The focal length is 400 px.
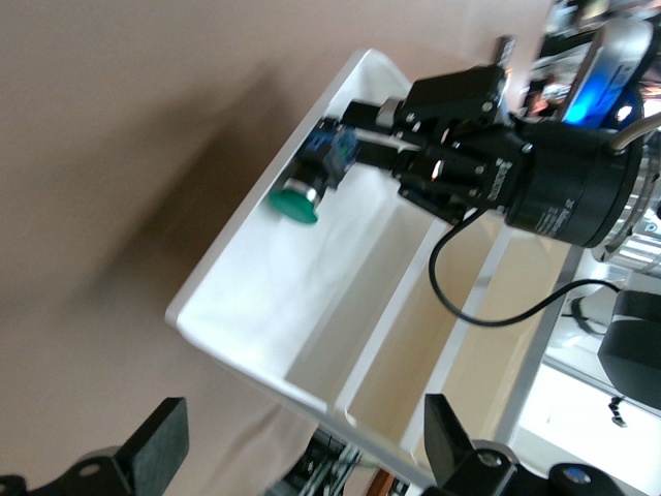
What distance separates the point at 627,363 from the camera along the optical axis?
306 mm

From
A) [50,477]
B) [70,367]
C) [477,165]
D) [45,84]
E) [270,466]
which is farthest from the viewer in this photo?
[270,466]

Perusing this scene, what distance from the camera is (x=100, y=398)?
32.5cm

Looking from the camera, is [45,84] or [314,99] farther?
[314,99]

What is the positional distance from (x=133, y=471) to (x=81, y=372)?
233mm

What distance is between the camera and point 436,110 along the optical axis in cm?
26.0

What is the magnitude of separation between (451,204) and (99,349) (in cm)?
29.3

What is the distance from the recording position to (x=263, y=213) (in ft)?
0.952

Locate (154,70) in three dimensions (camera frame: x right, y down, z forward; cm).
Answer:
(-11.8, -11.9, 26.1)

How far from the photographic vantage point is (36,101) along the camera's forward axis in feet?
0.699

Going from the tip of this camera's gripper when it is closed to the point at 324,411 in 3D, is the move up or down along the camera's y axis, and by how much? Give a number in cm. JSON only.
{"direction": "down", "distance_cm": 7.5}

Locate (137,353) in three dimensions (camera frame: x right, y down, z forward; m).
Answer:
(-0.167, 0.087, 0.340)

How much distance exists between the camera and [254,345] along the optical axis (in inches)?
13.48

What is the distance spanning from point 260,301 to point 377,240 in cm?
17.1

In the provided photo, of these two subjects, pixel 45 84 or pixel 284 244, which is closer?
pixel 45 84

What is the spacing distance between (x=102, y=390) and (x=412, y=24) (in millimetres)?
551

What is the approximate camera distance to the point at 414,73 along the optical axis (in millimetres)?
591

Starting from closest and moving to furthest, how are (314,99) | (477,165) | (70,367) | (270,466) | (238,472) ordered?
(477,165) < (70,367) < (314,99) < (238,472) < (270,466)

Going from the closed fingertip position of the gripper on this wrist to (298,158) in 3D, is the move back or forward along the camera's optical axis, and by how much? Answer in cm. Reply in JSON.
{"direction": "forward", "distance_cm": 10.6}

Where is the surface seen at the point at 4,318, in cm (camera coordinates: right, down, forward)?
(-19.9, 4.0, 24.0)

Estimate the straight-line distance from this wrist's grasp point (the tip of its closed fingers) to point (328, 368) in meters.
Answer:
0.239

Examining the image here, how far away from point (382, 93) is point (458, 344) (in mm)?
229

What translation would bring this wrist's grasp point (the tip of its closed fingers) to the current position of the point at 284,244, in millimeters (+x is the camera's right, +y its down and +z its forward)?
(-31, -69, 171)

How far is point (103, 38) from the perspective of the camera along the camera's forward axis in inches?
9.00

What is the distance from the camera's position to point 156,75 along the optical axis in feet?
0.864

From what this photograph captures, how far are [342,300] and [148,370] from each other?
7.75 inches

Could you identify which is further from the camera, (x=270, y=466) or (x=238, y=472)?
(x=270, y=466)
